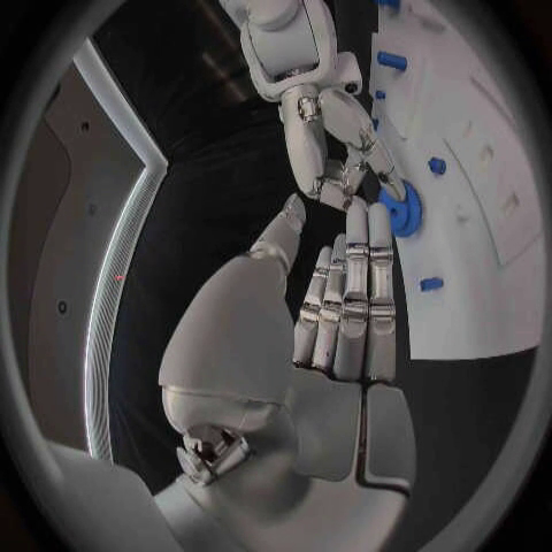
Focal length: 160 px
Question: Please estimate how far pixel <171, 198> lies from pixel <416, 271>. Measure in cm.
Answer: 144.7 centimetres.

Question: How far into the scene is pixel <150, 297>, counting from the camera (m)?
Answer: 0.727 metres.

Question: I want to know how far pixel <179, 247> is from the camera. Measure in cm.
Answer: 80.9 centimetres.

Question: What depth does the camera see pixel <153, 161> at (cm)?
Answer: 108.3 centimetres.

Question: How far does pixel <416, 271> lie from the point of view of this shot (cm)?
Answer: 16.8 centimetres.

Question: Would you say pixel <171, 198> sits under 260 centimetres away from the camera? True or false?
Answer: True.

